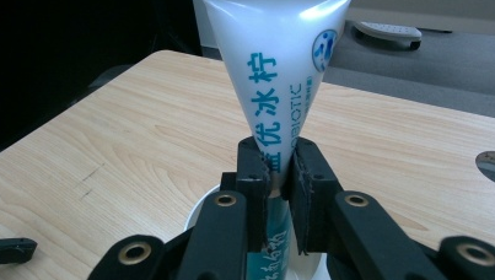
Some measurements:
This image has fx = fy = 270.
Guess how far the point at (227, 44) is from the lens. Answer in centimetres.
Approximately 6.8 centimetres
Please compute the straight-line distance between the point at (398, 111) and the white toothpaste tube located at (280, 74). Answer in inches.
Approximately 13.1 inches
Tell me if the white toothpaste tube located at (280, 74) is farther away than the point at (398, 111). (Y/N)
N
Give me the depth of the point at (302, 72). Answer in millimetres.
Approximately 69 millimetres
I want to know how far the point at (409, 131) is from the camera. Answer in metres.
Approximately 0.313 metres
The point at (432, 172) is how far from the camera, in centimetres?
Approximately 27.0 centimetres
